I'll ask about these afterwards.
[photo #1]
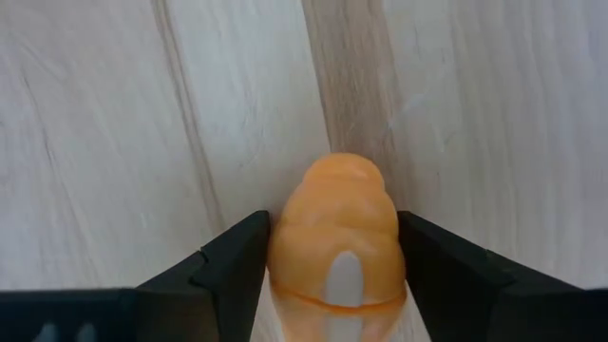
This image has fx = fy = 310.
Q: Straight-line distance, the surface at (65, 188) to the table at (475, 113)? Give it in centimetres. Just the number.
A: 14.5
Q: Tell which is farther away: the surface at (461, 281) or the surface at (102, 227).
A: surface at (102, 227)
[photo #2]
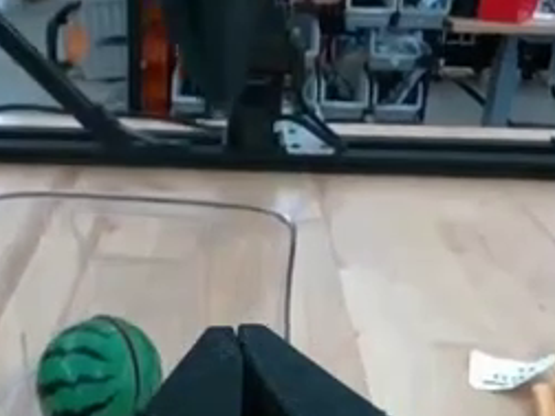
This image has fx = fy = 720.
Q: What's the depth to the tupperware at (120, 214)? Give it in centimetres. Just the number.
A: 62.4
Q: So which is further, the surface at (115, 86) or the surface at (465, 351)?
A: surface at (115, 86)
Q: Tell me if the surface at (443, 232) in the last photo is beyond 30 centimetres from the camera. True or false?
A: true
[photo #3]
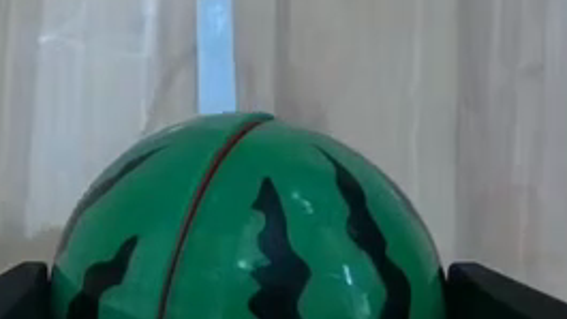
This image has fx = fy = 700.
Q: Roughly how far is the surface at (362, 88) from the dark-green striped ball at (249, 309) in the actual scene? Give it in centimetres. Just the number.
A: 10.3
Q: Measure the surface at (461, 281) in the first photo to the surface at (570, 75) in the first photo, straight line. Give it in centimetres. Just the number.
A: 8.5
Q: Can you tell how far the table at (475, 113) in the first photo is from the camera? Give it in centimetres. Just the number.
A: 10.4
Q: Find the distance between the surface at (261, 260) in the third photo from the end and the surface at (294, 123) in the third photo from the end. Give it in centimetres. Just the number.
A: 4.6
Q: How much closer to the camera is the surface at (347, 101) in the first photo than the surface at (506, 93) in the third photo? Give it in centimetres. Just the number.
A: 8.1
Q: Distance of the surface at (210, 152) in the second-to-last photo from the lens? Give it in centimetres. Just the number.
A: 74.5
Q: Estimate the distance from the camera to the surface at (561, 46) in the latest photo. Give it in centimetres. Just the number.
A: 18.7
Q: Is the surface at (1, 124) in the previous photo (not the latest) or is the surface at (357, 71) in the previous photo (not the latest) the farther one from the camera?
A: surface at (357, 71) in the previous photo (not the latest)
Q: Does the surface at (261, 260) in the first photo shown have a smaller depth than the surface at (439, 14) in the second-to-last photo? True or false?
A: true
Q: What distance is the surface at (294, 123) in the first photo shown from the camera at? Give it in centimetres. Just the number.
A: 10.4
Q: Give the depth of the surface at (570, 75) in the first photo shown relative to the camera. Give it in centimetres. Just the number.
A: 10.2
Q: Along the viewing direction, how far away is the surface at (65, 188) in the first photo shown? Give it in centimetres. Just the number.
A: 10.7
